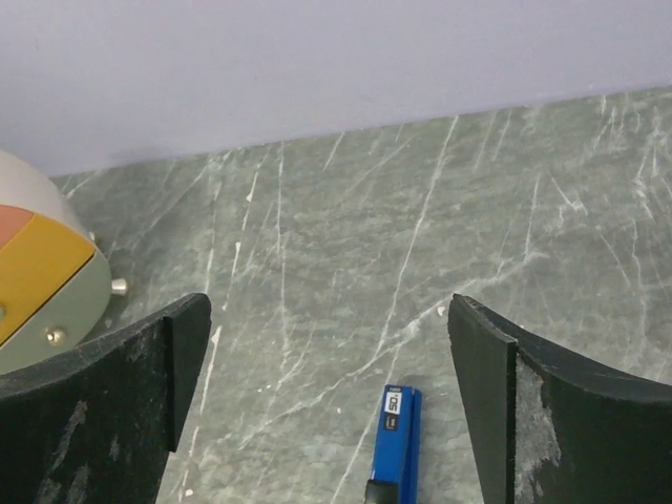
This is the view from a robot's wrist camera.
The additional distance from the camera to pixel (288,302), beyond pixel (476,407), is four hundred ten millimetres.
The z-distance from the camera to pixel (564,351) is ninety-two millimetres.
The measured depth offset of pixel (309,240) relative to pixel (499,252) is ninety-three millimetres.
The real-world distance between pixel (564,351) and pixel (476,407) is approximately thirty-four millimetres.
